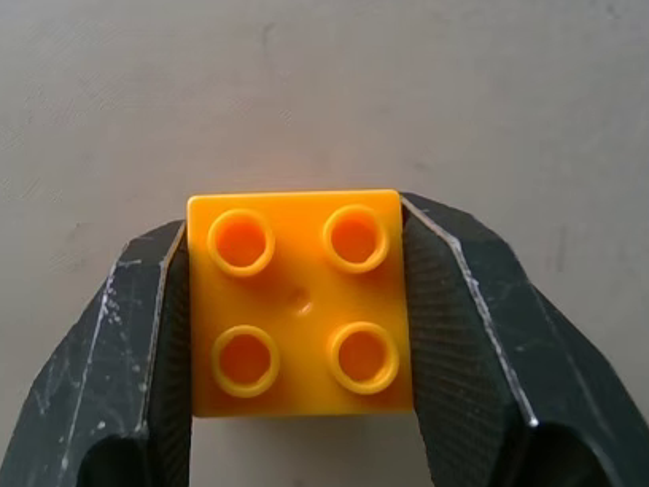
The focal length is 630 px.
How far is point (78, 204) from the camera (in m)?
0.12
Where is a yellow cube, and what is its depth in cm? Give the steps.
Pixel: (298, 301)
Edge pixels: (295, 193), (303, 416)
Apparent span = sqrt((303 - 295)**2 + (416 - 193)**2) = 223 px
Actual span ~ 3.2 cm
Depth = focal length * actual span / apparent span = 630 * 3.2 / 223 = 9.0 cm
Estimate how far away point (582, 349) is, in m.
0.06
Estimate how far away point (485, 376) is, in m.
0.06
